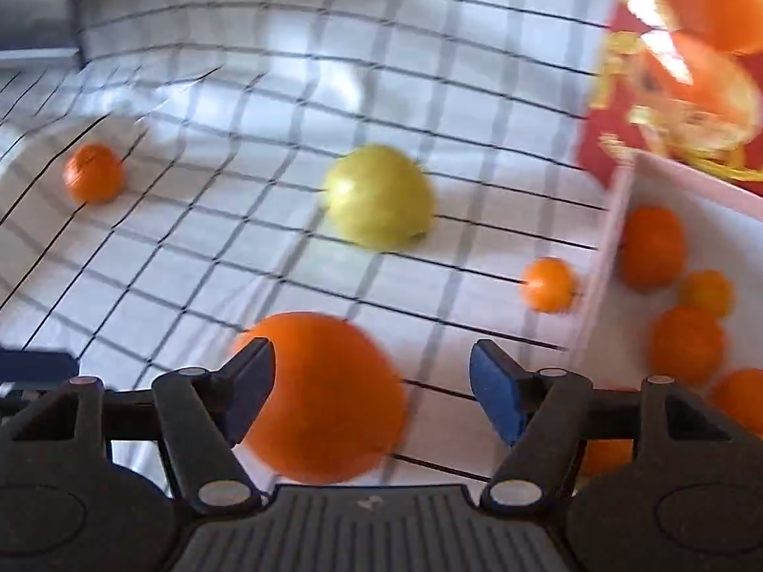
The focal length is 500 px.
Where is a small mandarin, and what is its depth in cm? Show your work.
Location: (548, 284)
Edges: (550, 256), (550, 314)
Size in the image = 314 - 256 = 58 px
True size ≈ 3.0 cm
Depth = focal length · true size / size in the image = 500 · 3.0 / 58 = 25.9 cm
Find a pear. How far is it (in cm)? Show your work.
Location: (379, 196)
Edges: (323, 184), (434, 212)
Size in the image = √((434 - 323)² + (212 - 184)²) = 114 px
True size ≈ 6.3 cm
Depth = focal length · true size / size in the image = 500 · 6.3 / 114 = 27.6 cm
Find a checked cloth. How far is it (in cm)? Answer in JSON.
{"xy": [233, 249], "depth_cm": 30.3}
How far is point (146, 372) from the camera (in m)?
0.244
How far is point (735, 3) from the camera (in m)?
0.179
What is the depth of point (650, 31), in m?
0.233
